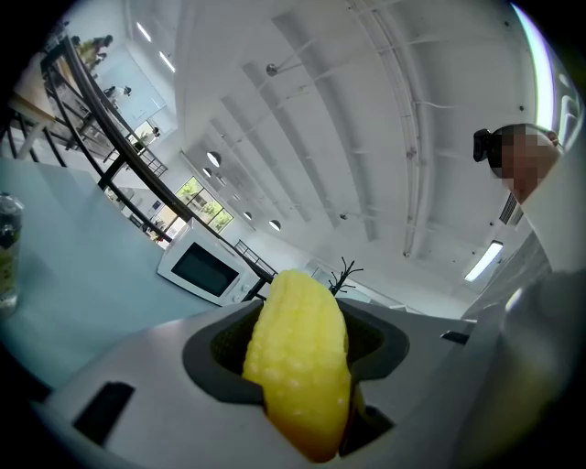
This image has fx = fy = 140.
Q: Of the two, the spot at pixel (413, 268) and the spot at pixel (390, 166), which one is farther back?
A: the spot at pixel (413, 268)
Q: Find the distance between the spot at pixel (261, 174) and the spot at pixel (413, 268).
A: 6.19 m
Q: Tell me whether the spot at pixel (354, 221) is closer to the camera than the spot at pixel (319, 137). Write 1 for yes and 0 for no.
A: 0
Q: How far off is the spot at pixel (261, 174) from whoever took this picture?
A: 5.32 m
Q: Estimate depth: the spot at pixel (421, 239).
A: 2.44 m
